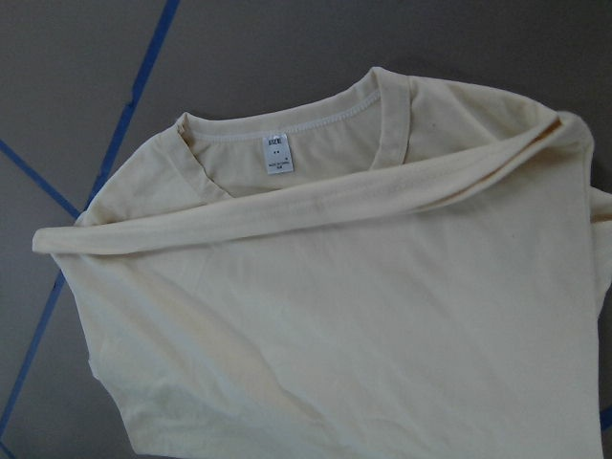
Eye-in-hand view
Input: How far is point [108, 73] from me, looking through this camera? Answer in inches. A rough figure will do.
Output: 14 in
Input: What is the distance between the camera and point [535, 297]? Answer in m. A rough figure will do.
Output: 0.27 m
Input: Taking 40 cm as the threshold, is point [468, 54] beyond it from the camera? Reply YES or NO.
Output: NO
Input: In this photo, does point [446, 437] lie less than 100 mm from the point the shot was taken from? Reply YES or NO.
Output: NO
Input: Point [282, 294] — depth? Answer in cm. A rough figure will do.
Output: 34 cm
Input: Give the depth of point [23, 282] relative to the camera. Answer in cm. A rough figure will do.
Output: 47 cm
